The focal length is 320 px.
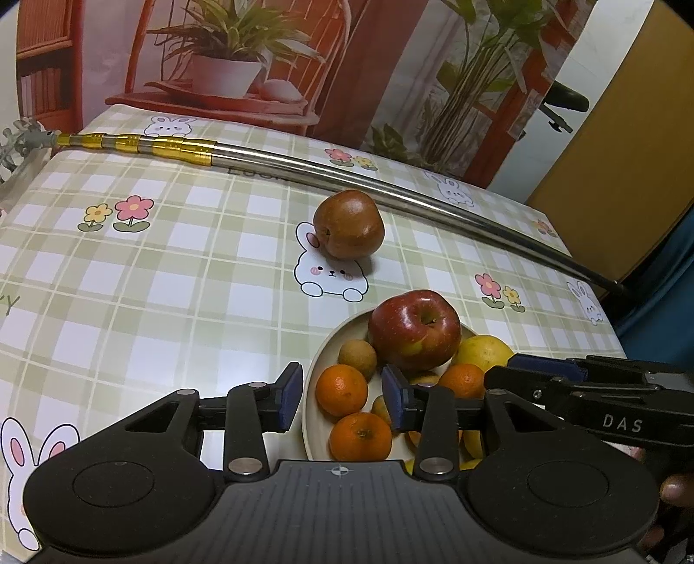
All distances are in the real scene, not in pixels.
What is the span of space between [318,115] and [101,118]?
43.6 centimetres

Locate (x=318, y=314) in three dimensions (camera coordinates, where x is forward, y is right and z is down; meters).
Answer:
(0.271, -0.019, 0.017)

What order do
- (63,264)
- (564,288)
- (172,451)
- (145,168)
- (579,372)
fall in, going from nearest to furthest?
(172,451) < (579,372) < (63,264) < (145,168) < (564,288)

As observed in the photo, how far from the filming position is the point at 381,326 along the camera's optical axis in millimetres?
226

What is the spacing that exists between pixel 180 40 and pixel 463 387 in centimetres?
69.0

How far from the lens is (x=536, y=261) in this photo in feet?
1.549

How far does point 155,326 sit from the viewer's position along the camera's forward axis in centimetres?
21.3

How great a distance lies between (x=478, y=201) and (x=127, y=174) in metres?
0.546

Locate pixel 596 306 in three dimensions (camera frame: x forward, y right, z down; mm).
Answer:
(474, 482, 24)

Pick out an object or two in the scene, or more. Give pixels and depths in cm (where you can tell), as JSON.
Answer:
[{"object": "red apple", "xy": [414, 330], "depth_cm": 21.7}, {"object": "orange", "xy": [342, 389], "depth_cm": 19.9}, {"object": "small brown fruit", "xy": [357, 358], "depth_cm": 22.4}, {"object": "brownish apple", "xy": [349, 226], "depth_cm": 28.1}, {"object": "cream plate", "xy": [307, 406]}, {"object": "long metal pole", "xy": [391, 198], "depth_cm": 39.1}]

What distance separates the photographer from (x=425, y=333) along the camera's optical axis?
8.50 inches

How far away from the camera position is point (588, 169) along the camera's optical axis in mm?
533

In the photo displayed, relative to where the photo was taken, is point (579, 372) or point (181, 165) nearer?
point (579, 372)

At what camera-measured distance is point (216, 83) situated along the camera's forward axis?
507 mm

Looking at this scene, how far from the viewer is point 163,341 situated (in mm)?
209

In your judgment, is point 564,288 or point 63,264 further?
point 564,288

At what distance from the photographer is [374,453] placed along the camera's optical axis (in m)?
0.179

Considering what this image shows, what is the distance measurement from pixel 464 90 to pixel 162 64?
63.9 cm
